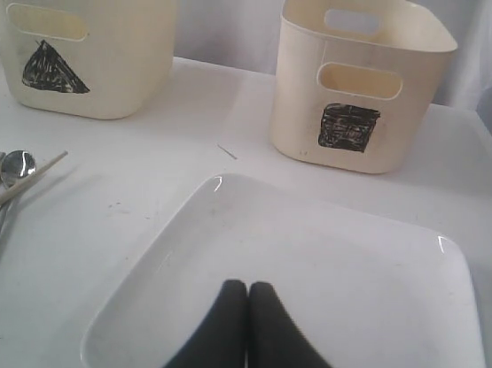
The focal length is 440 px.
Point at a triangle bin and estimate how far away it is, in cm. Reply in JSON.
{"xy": [90, 53], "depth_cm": 47.5}
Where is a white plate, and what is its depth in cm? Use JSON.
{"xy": [338, 266], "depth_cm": 37.0}
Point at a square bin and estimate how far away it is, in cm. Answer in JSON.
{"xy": [355, 88], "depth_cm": 45.4}
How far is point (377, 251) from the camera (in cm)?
38.9
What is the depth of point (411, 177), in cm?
50.6
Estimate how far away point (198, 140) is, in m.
0.53
